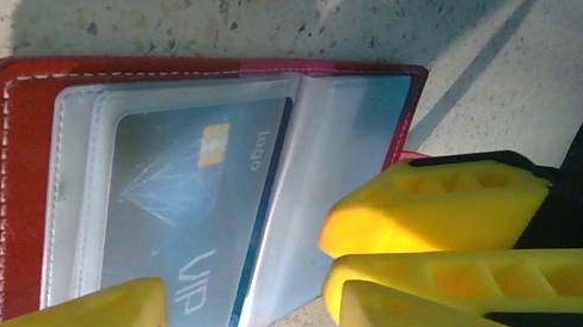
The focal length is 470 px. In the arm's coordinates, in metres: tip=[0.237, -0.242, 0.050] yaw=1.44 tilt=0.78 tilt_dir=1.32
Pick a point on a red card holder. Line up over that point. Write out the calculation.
Red card holder: at (22, 88)
Going straight down, the gripper lands at: (162, 225)
Error right in the picture ≈ -0.021 m
Error up in the picture ≈ 0.043 m
Picture right, in the arm's axes = (cos(yaw), sin(yaw)) = (cos(1.44), sin(1.44)) = (0.130, 0.991)
Picture up, in the arm's axes = (-sin(yaw), cos(yaw)) = (-0.991, 0.130)
Move = error right × picture right + error up × picture up = -0.021 × (0.130, 0.991) + 0.043 × (-0.991, 0.130) = (-0.045, -0.015) m
Target = tip + move = (0.237, -0.242) + (-0.045, -0.015) = (0.192, -0.257) m
Length of the move = √((-0.045)² + (-0.015)²) = 0.047 m
Lined up before the move (within 0.02 m)? 0.047 ≥ 0.02, so no
